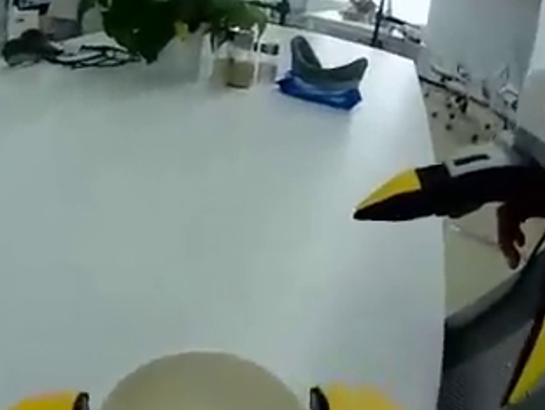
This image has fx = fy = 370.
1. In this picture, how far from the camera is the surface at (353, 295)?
32.6 centimeters
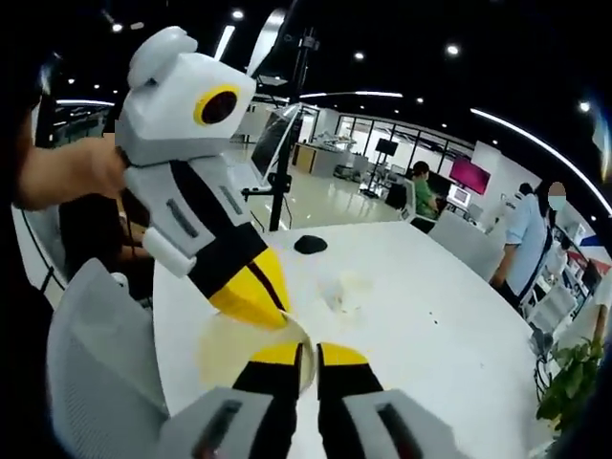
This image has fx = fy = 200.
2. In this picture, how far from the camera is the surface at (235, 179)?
55.6 centimeters
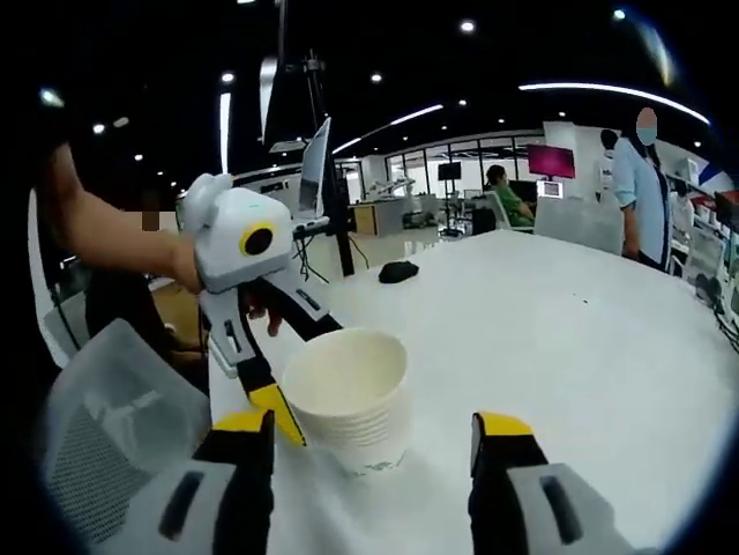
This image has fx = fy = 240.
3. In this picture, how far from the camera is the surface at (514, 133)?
349.9 centimeters
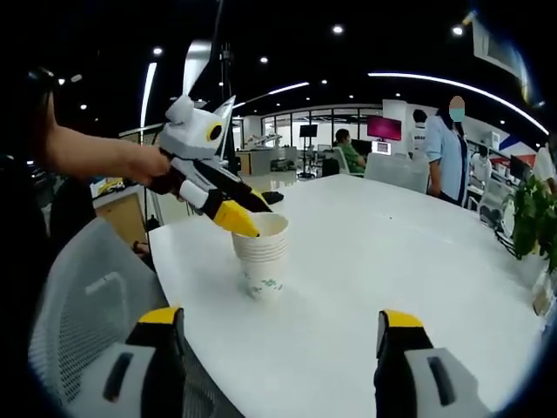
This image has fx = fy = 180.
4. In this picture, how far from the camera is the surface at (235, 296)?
26.3 centimeters
